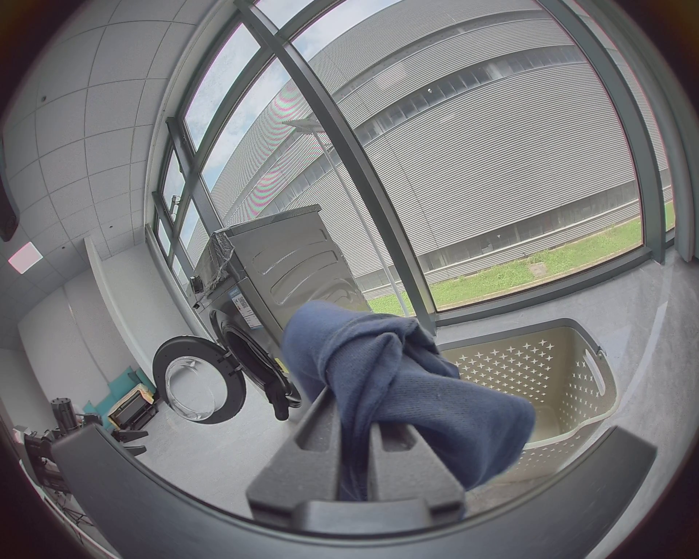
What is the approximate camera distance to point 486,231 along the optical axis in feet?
2.483

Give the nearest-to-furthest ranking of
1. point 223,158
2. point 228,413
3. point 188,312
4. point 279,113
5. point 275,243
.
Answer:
point 275,243
point 228,413
point 279,113
point 223,158
point 188,312

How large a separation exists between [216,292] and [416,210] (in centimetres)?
86.5

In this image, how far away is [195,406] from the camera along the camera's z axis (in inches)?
23.95

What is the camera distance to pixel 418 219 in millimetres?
857

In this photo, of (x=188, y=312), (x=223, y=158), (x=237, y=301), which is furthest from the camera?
(x=188, y=312)

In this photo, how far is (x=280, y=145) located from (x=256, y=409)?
68.40 inches

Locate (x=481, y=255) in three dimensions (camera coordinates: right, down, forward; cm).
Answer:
(65.4, -12.1, 82.5)

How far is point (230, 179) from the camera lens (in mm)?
1319

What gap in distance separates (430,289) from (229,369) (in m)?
1.069

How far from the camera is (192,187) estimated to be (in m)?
1.407

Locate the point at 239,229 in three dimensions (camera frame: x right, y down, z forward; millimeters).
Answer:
(-256, -116, 390)

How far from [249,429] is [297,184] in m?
1.515

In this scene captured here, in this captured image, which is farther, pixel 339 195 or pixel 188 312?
pixel 188 312

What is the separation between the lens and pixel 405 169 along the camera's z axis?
776mm

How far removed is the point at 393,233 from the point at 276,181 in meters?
0.869

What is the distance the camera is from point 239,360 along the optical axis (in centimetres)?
69.0

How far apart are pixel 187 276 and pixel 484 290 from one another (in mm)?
3542

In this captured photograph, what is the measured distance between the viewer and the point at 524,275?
759 millimetres

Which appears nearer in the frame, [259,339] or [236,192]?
[259,339]

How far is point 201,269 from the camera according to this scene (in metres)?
0.433

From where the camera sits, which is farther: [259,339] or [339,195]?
[339,195]

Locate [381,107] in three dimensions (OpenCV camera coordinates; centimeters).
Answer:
(14.7, -80.2, 68.4)
